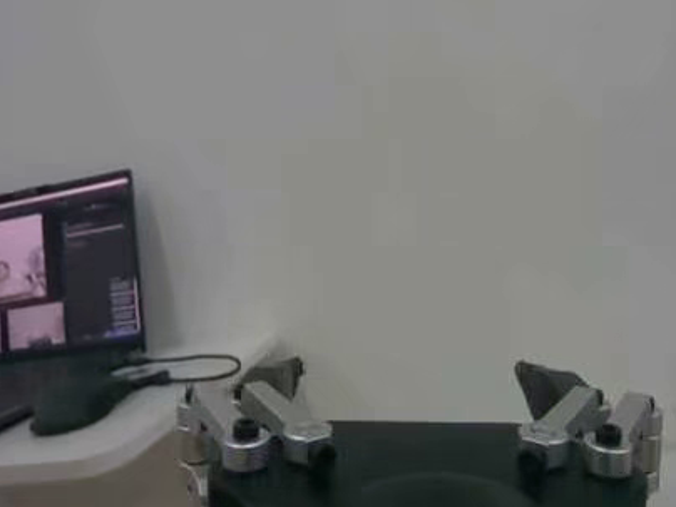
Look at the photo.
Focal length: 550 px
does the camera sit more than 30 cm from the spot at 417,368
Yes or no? yes
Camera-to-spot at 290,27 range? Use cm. 75.7
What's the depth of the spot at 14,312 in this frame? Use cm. 87.8
